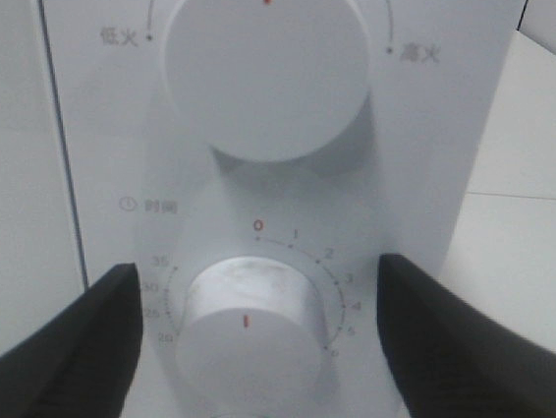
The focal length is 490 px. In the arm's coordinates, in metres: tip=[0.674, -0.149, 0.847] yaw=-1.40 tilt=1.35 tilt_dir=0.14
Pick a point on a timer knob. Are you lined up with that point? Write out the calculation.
Timer knob: at (248, 324)
Spot straight below the gripper: (254, 291)
Offset right in the image ≈ -0.002 m
Offset up in the image ≈ -0.009 m
Image right, in the arm's axes = (cos(yaw), sin(yaw)) = (cos(-1.40), sin(-1.40)) = (0.170, -0.985)
Image up, in the arm's axes = (-sin(yaw), cos(yaw)) = (0.985, 0.170)
Move = offset right × image right + offset up × image up = -0.002 × (0.170, -0.985) + (-0.009) × (0.985, 0.170) = (-0.009, 0.000) m
Target = tip + move = (0.674, -0.149) + (-0.009, 0.000) = (0.665, -0.149) m
Length of the move = √((-0.009)² + 0.000²) = 0.009 m
Lined up (within 0.02 m)? 0.009 < 0.02, so yes
